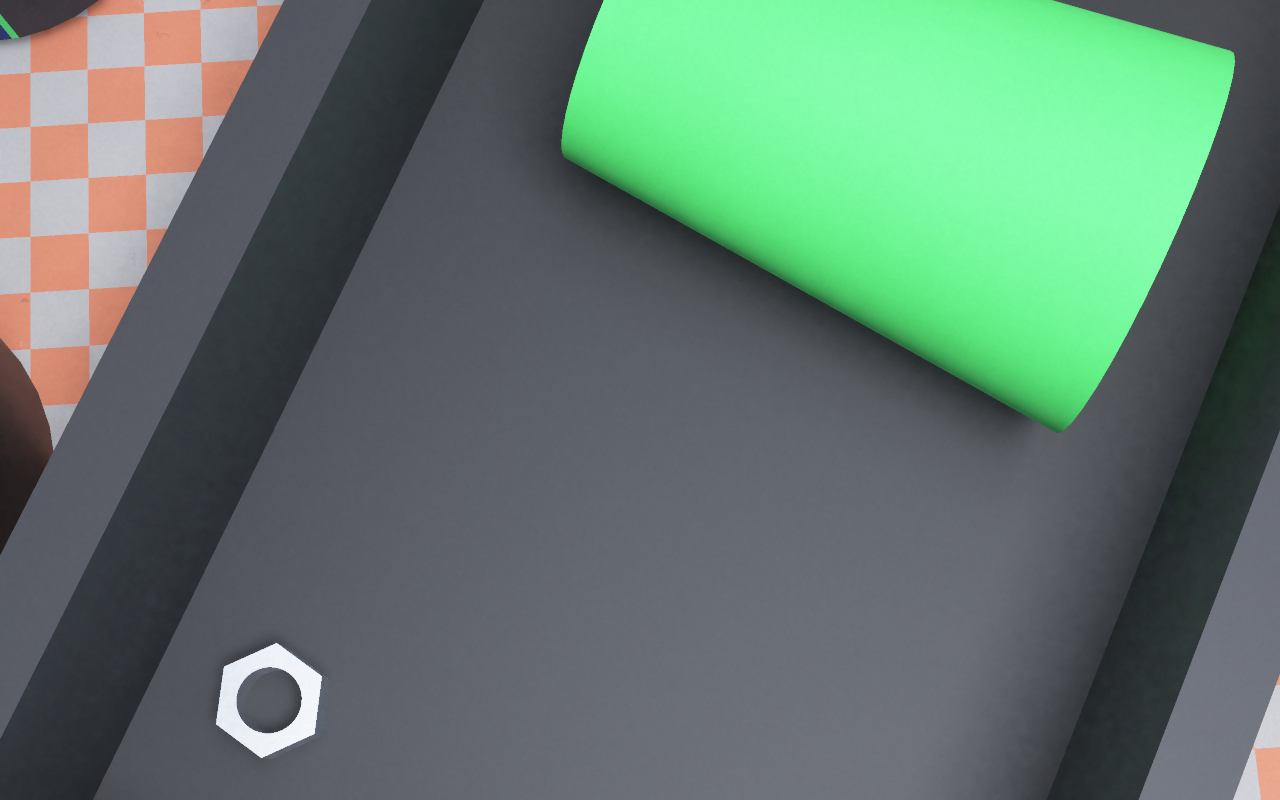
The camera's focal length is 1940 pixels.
Operator: Would you say the cup near (918, 164) sits under 15 centimetres away from the camera? Reply YES or NO.
Robot: NO
Operator: camera to point (157, 652) distance pls
Report lengths in centimeters. Roughly is fine. Don't use digits.
Robot: Thirty-eight centimetres
Operator: What's the depth to the nut near (240, 688)? Report lengths in centimeters. Roughly is fine. Don't use digits.
Robot: Thirty-eight centimetres
Operator: checking depth order, point (757, 126) or point (642, 466) nearer the camera?
Robot: Point (757, 126)
Operator: From the viewpoint of this shot, is point (535, 618) under 30 centimetres away? Reply YES or NO.
Robot: NO
Operator: What's the length of the vector from the nut near (240, 688) to the cup near (918, 164)? Report lengths in centimeters. Roughly is fine. Don't use digits.
Robot: Sixteen centimetres
Operator: Measure the straight-line distance from point (757, 126) to point (200, 774). Report lengths in centimeters. Roughly is fine. Don't use digits.
Robot: Seventeen centimetres
